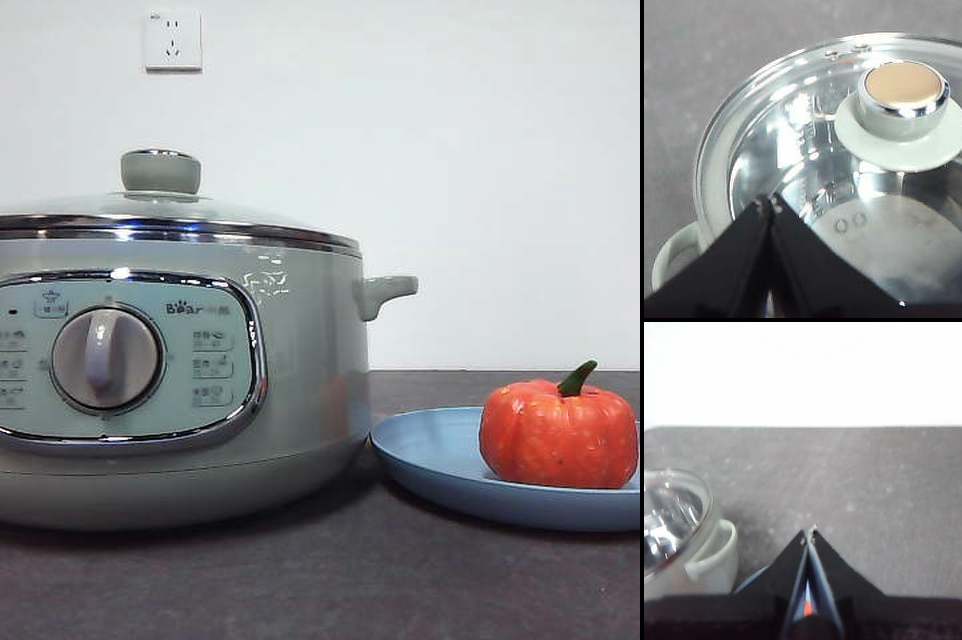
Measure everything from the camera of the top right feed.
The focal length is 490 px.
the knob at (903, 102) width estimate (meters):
0.058
